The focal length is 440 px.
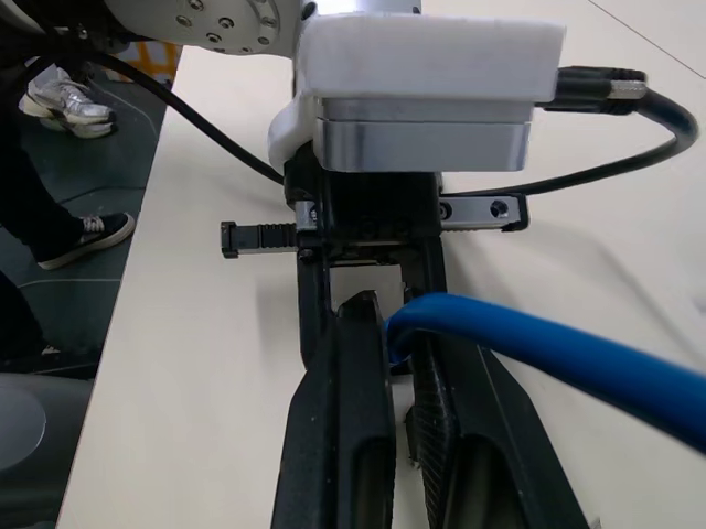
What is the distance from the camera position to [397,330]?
8.0 cm

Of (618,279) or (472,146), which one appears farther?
(618,279)

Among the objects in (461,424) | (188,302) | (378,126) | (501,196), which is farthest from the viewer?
(188,302)

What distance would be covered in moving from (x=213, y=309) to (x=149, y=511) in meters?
0.081

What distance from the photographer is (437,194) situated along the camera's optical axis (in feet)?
0.441

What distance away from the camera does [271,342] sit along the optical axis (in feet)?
0.603

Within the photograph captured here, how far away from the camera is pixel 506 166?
90mm

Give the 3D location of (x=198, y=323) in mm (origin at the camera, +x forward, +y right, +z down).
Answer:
(190, -66, 25)

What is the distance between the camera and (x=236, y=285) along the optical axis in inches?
7.99

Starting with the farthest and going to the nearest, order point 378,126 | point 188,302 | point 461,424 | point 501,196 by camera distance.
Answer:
point 188,302, point 501,196, point 378,126, point 461,424

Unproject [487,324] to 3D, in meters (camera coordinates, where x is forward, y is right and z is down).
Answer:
(0.061, 0.019, 0.008)

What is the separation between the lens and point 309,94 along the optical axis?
0.271 ft

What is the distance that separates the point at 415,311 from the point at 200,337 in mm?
137

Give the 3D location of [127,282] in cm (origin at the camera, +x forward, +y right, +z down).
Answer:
(20.4, -10.5, 0.7)

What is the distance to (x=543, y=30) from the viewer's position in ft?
0.245

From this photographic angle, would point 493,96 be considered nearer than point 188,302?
Yes

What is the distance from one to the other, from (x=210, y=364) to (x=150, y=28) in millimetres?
148

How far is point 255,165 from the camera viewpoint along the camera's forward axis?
218mm

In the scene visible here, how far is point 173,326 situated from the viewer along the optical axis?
7.44 inches

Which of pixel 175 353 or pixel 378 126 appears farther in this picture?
pixel 175 353

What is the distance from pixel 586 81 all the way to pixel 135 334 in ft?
0.607

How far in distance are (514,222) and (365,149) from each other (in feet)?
0.266

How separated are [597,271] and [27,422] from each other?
0.354 m
